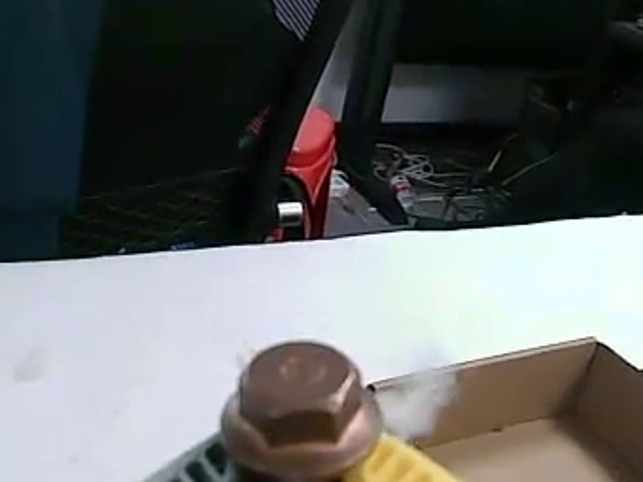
Taking 50 inches as the threshold, is point 388,246 beyond it from the camera? (yes/no)
Answer: No
nearer the camera? point 464,267 or point 460,17
Reply in plain English.
Answer: Between point 464,267 and point 460,17, the one closer to the camera is point 464,267.
how far point 460,17 from point 388,246
Answer in inches. Reply in plain English.
Answer: Point 460,17 and point 388,246 sit about 75.9 inches from each other.
How far off is point 157,233 from whoever took this picture in inches? Reply in plain English.
Answer: The distance from the camera to point 157,233 is 34.8 inches.
Along the viewing direction, how far away is point 585,263 in inches? Reply in plain English.
Answer: From where the picture was taken, point 585,263 is about 28.4 inches away.
Which of point 303,430 and point 530,14 is at the greater distance from the camera? Reply in plain English.
Answer: Between point 303,430 and point 530,14, the greater distance from the camera belongs to point 530,14.
Please determine how far apart point 530,14 and point 464,267 are. Answer in inches. Reply in plain English.
Answer: In the real scene, point 530,14 and point 464,267 are separated by 79.5 inches, point to point.
